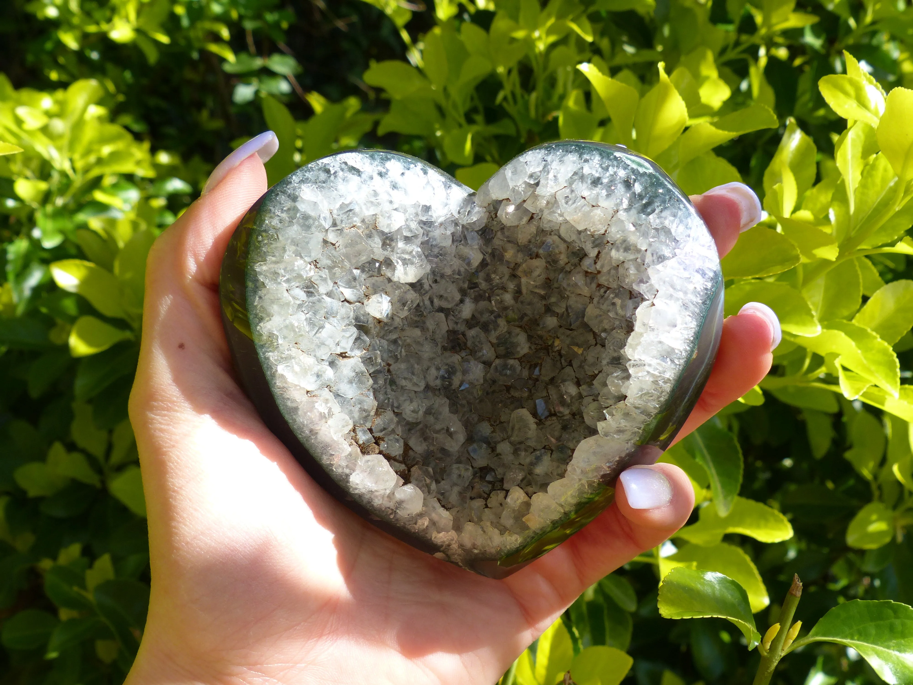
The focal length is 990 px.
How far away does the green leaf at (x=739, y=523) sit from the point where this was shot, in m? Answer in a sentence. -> The green leaf at (x=739, y=523) appears at a camera distance of 0.277 metres.
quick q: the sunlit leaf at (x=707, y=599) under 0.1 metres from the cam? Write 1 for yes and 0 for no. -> 0
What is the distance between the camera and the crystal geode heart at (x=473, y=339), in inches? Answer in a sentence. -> The estimated depth of the crystal geode heart at (x=473, y=339) from the camera is 10.4 inches.
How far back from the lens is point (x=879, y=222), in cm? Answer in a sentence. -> From the lens, point (x=879, y=222) is about 25.0 centimetres away.
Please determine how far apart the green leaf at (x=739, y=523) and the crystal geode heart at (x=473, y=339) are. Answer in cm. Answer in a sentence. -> The distance from the green leaf at (x=739, y=523) to the crystal geode heart at (x=473, y=339) is 9.1 centimetres.
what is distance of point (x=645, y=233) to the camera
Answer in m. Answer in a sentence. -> Seen from the camera, point (x=645, y=233) lies at a depth of 0.232 metres.
